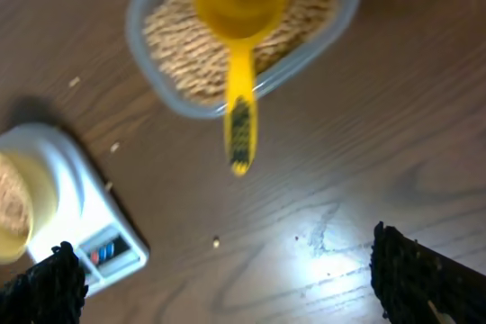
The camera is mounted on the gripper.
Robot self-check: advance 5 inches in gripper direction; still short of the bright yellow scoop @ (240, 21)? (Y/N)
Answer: Y
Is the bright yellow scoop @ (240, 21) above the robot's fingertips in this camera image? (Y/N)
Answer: Y
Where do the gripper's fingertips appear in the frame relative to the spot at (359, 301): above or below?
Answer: above
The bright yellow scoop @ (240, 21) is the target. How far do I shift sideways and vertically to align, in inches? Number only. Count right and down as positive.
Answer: +0.7, -3.0
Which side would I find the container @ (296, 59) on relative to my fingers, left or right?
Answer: right
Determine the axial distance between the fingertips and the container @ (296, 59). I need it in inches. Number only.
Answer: 5.5
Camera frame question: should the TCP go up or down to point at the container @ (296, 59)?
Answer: up
